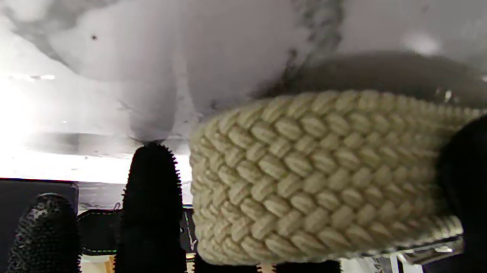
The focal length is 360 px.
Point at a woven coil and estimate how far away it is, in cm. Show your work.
Pixel: (315, 191)
Endpoints: (334, 92), (342, 257)
Span in the image = √((342 − 334)² + (257 − 92)²) = 165 px
Real span ≈ 3.4 cm
Depth = focal length × real span / span in the image = 360 × 3.4 / 165 = 7.4 cm
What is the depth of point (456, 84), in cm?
10.1
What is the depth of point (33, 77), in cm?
8.3
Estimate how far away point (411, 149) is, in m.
0.075
